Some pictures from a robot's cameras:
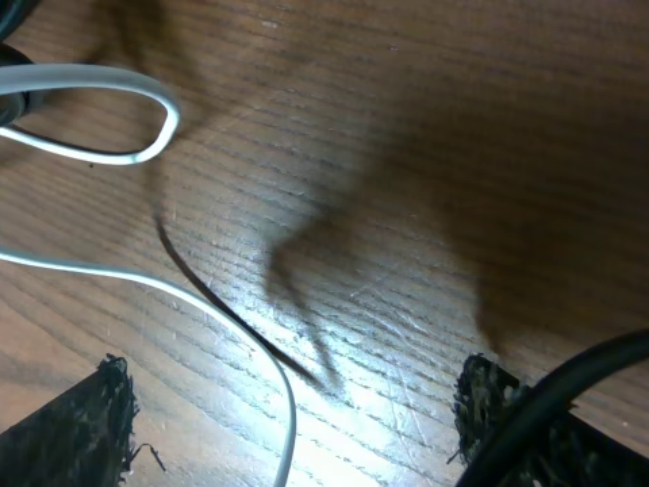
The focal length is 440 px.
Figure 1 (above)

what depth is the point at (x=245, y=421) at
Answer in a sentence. From the viewpoint of this photo, the point at (x=245, y=421) is 13.9 cm away.
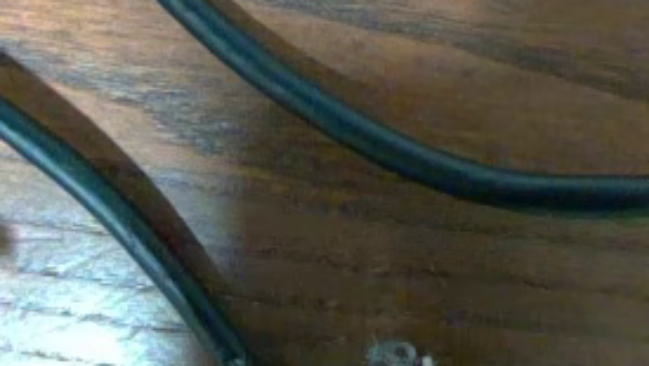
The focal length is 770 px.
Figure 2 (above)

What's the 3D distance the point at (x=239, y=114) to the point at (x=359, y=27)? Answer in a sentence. The distance from the point at (x=239, y=114) to the point at (x=359, y=27) is 1.9 cm.
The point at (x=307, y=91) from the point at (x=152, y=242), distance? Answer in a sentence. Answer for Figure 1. Measured in 3D, the distance from the point at (x=307, y=91) to the point at (x=152, y=242) is 6.8 cm.
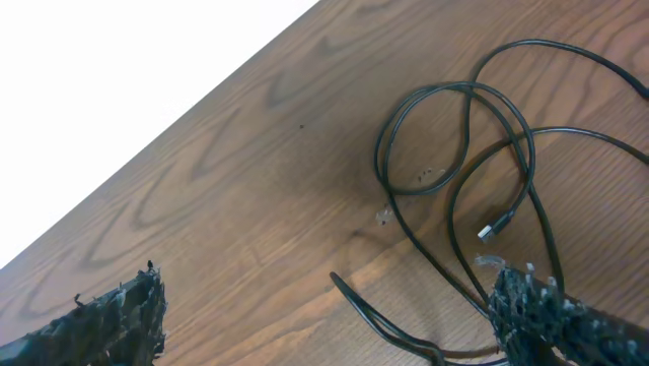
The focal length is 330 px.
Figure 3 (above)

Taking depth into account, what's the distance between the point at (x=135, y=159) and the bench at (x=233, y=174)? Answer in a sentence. Between the point at (x=135, y=159) and the bench at (x=233, y=174), the distance is 18.3 cm.
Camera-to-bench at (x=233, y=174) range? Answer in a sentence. The distance from the camera to the bench at (x=233, y=174) is 41.0 cm.
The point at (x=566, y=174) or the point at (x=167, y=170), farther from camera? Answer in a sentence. Measured from the camera, the farther of the point at (x=566, y=174) and the point at (x=167, y=170) is the point at (x=167, y=170).
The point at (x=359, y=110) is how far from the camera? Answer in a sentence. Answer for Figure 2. The z-distance from the camera to the point at (x=359, y=110) is 9.5 cm.
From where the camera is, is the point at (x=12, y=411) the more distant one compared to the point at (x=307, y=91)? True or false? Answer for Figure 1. True
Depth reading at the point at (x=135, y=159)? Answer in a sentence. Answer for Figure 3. The distance between the lens and the point at (x=135, y=159) is 48.3 cm.
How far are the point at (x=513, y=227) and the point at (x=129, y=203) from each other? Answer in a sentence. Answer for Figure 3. The direct distance between the point at (x=513, y=227) and the point at (x=129, y=203) works out to 46.6 cm.
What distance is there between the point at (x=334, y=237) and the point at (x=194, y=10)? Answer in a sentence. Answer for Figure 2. The actual distance between the point at (x=334, y=237) and the point at (x=194, y=10) is close to 3.3 cm.
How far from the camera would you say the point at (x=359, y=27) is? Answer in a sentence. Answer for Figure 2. The photo places the point at (x=359, y=27) at a depth of 9.5 cm.
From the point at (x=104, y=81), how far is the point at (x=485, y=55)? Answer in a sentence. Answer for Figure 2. The estimated distance from the point at (x=485, y=55) to the point at (x=104, y=81) is 4.8 cm.
